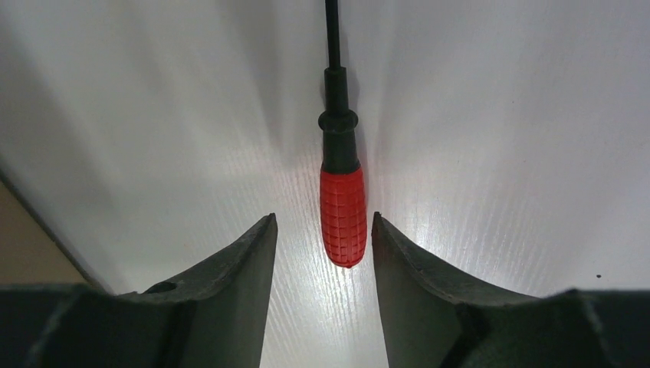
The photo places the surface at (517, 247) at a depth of 187 mm.
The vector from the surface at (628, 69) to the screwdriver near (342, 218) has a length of 129 mm.
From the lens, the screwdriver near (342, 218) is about 154 mm away.
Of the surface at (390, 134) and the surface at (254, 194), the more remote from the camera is the surface at (254, 194).
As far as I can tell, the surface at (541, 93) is 135 mm from the camera.
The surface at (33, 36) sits 132 mm from the camera.
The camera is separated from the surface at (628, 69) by 128 mm.
